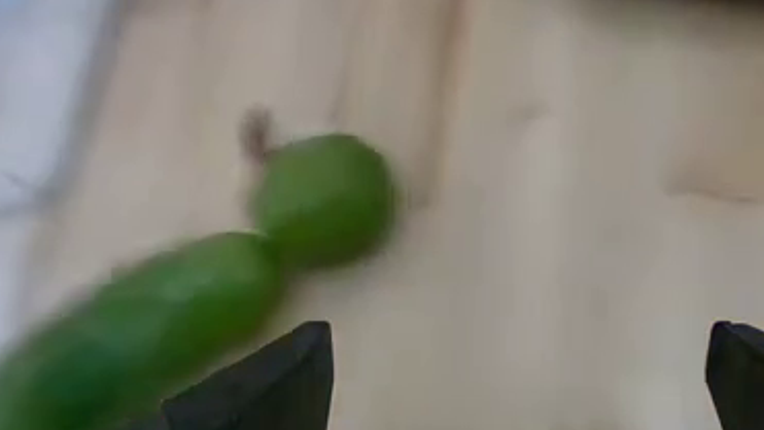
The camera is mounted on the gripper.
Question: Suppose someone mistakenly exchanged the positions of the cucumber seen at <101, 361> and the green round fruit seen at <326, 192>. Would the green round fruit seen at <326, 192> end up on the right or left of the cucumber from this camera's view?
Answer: left

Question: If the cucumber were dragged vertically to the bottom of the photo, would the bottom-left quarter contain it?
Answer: yes

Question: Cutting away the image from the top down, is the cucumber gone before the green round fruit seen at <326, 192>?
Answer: no

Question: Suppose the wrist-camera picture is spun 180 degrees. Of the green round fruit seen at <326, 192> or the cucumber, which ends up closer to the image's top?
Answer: the cucumber

